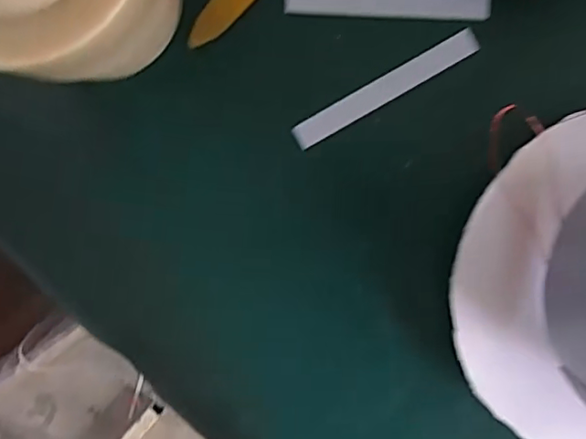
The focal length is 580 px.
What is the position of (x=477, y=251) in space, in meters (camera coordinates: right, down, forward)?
(0.098, 0.017, 0.301)

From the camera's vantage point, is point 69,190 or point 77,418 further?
point 77,418

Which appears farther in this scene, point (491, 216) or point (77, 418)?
point (77, 418)

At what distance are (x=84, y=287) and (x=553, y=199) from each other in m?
0.271

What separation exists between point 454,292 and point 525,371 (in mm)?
62

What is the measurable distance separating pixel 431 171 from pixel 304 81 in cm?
8.6

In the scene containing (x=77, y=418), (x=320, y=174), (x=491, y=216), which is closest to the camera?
(x=491, y=216)

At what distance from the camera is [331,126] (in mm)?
327

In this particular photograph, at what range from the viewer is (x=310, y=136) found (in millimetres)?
327

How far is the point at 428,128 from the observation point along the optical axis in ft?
1.051

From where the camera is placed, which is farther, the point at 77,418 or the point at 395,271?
the point at 77,418

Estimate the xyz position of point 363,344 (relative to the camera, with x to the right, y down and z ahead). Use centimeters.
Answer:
(4.0, 7.1, 32.7)

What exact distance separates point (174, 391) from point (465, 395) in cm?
16.9

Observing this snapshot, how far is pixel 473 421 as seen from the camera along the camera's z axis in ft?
1.046

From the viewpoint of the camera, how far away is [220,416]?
1.123 feet

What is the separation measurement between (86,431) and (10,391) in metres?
0.172

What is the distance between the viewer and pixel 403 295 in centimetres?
32.5

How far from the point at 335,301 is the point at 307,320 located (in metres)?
0.020

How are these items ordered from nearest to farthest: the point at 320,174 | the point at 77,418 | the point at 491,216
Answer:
1. the point at 491,216
2. the point at 320,174
3. the point at 77,418

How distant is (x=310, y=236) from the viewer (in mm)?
332

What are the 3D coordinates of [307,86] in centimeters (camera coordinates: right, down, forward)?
(0.9, -7.5, 32.6)

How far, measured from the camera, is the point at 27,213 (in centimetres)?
34.8

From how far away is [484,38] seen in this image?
1.035ft
